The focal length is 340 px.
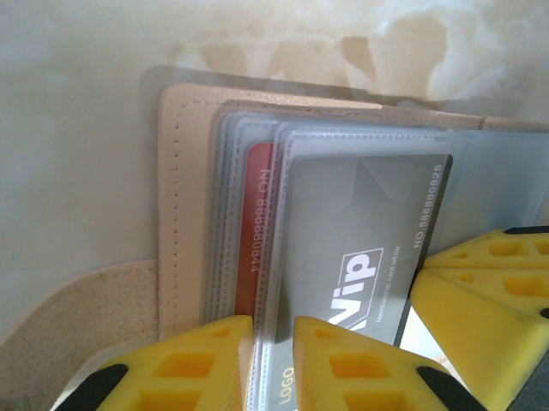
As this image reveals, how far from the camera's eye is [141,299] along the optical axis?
0.082 metres

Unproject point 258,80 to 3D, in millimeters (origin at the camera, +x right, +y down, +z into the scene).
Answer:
(-2, -30, 78)

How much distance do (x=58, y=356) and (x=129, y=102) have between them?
0.199 ft

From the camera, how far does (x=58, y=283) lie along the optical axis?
0.074 meters

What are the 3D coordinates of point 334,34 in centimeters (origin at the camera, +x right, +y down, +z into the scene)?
(1.6, -4.3, 8.3)

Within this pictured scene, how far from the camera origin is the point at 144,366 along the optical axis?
0.209ft

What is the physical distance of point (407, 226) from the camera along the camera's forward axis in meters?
0.106

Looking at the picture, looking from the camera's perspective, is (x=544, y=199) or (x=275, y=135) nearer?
(x=275, y=135)

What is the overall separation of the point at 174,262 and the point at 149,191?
0.059ft

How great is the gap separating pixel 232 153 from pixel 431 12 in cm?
7.2

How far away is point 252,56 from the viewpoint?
0.249 feet

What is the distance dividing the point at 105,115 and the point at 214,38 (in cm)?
2.8

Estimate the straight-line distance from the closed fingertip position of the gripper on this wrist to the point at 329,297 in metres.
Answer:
0.020

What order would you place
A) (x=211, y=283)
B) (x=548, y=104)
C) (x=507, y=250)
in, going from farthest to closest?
(x=548, y=104), (x=507, y=250), (x=211, y=283)

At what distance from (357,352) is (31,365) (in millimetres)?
73

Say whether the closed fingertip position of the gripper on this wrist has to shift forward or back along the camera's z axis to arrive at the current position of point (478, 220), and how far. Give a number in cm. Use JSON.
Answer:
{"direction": "forward", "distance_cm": 3.7}

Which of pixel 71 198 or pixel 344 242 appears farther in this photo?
pixel 344 242

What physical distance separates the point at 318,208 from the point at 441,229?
0.191ft

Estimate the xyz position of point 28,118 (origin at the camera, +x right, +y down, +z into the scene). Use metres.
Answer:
(-0.044, -0.017, 0.061)

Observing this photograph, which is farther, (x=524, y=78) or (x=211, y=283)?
(x=524, y=78)

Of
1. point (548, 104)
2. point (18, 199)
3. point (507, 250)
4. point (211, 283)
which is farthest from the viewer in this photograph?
point (548, 104)

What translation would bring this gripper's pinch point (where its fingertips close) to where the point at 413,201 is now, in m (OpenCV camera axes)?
(0.044, -0.036, 0.010)

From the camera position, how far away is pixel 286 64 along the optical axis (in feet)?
0.263

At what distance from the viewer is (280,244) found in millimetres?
85

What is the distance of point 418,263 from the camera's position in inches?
4.61

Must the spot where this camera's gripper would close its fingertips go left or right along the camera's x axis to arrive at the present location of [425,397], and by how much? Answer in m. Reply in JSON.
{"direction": "right", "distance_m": 0.025}

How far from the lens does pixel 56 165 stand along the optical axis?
6.6 centimetres
